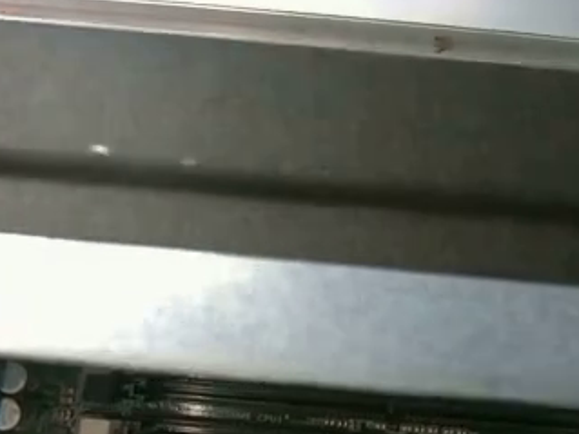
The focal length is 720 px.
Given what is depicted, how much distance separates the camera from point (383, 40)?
228mm

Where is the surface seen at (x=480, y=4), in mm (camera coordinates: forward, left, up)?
(224, -60, 67)

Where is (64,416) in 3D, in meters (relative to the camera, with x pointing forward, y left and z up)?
(0.193, 0.057, -0.051)

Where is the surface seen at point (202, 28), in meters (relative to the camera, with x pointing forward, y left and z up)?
(0.237, 0.027, 0.060)

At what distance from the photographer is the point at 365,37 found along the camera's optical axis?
22.9 cm

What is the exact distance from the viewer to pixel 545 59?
0.731 ft

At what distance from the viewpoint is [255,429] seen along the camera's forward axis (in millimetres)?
184

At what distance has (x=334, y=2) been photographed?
230mm

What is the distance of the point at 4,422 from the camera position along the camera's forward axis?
0.19 m

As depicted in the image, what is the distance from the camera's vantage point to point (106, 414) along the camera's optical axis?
17.5cm

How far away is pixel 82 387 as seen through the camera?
19.3 centimetres

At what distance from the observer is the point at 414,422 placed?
0.17 m
